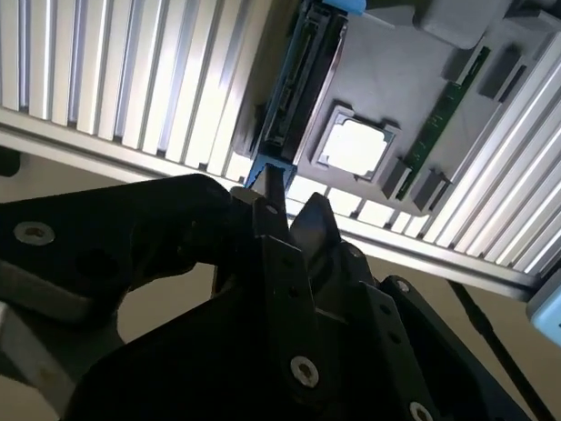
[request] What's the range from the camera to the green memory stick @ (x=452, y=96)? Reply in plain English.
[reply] The green memory stick @ (x=452, y=96) appears at a camera distance of 11.5 in.
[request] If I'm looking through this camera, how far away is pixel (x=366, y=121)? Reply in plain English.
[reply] From where the picture was taken, pixel (x=366, y=121) is about 12.4 in away.
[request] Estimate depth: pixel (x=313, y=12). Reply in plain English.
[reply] Seen from the camera, pixel (x=313, y=12) lies at a depth of 5.8 in.
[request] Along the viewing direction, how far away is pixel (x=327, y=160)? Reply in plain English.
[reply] From where the picture was taken, pixel (x=327, y=160) is about 12.7 in away.
